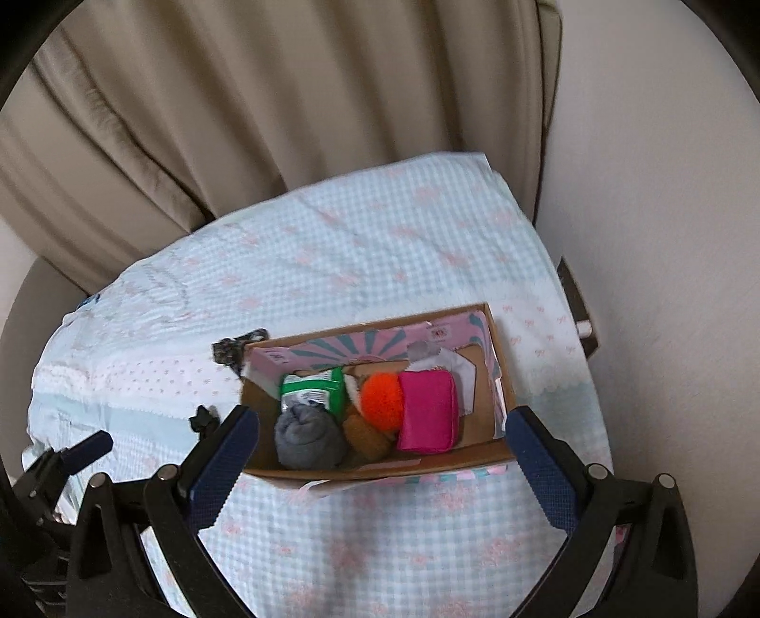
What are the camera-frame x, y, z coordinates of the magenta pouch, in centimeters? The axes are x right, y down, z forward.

(5.7, 9.9, 30.8)

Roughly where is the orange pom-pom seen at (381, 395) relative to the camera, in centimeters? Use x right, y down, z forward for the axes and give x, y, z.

(0.2, 8.6, 32.8)

